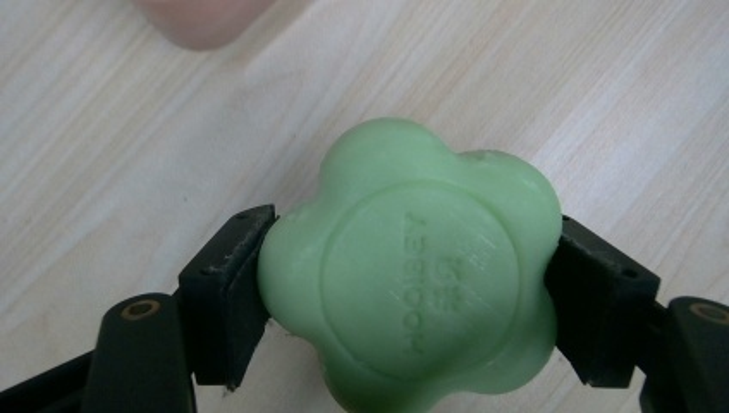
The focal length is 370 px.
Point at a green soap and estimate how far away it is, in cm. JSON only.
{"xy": [403, 262], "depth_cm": 6.8}
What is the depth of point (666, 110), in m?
0.143
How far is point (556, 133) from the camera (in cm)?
14.2
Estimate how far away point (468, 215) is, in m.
0.068
